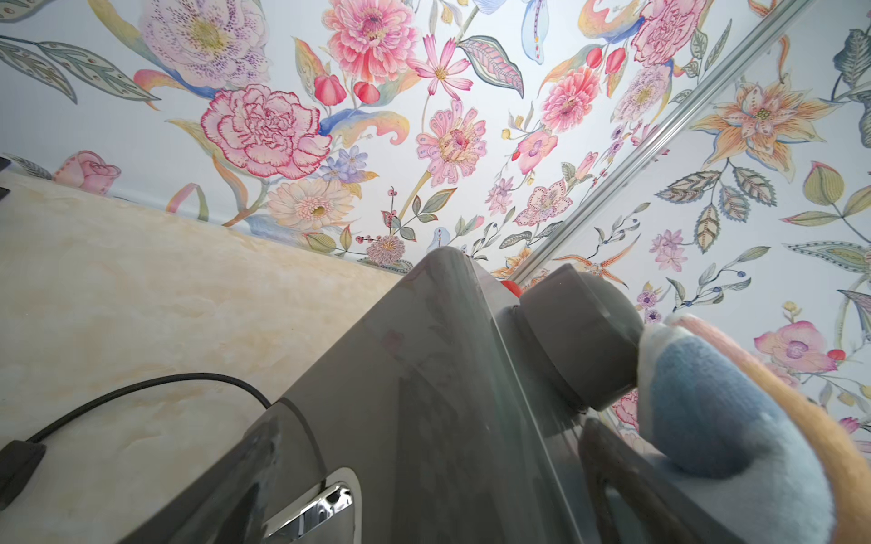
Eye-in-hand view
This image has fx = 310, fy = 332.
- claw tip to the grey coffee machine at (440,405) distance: 0.019 meters.
